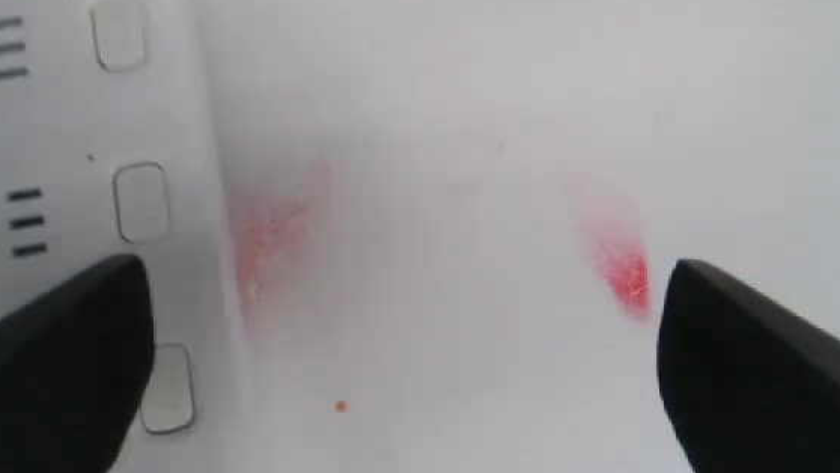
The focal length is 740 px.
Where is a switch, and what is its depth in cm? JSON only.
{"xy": [139, 186], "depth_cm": 17.6}
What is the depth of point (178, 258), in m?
0.174
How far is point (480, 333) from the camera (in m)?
0.206
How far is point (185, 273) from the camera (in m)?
0.174
